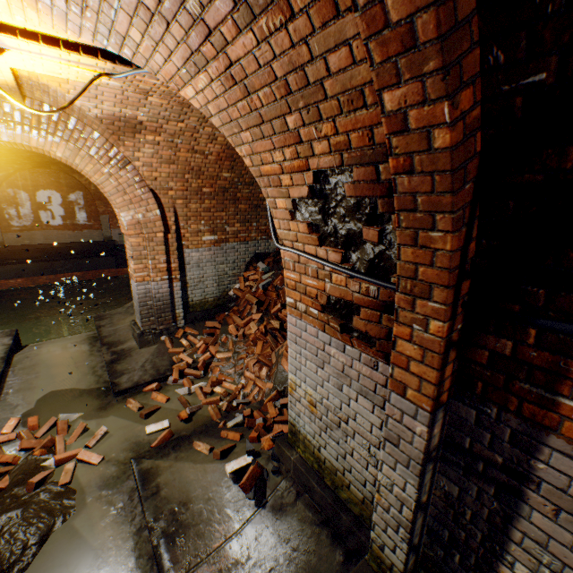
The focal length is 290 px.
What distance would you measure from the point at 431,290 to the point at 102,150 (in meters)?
5.92

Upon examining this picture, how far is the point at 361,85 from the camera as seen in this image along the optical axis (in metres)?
1.36

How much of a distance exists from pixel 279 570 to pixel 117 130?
6.06 metres

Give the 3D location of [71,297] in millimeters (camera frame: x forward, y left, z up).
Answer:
(15984, 12013, -624)

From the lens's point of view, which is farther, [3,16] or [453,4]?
[3,16]

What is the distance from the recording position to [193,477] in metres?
3.43

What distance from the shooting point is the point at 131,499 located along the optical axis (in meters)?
3.35

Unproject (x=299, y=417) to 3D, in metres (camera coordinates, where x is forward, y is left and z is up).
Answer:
(3.02, -0.14, -1.38)

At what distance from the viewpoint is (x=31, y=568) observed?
271 cm

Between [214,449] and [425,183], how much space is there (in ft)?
12.5

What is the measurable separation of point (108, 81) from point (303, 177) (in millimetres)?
3226

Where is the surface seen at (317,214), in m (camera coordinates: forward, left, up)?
(2.12, -0.23, 0.53)

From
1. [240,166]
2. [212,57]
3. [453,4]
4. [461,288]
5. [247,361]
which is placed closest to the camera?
[453,4]

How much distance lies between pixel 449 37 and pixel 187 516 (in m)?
4.16

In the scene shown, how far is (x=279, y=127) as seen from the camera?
194 cm

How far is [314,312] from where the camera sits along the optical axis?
2504 millimetres

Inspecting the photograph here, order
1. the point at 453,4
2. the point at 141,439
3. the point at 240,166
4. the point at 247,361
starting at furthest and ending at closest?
1. the point at 240,166
2. the point at 247,361
3. the point at 141,439
4. the point at 453,4

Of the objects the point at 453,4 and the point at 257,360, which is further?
the point at 257,360

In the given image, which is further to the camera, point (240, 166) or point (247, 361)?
point (240, 166)

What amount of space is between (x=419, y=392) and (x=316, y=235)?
1234 millimetres

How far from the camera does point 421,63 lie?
946 mm

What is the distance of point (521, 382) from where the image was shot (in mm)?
1352

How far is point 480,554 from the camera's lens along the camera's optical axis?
1.68m
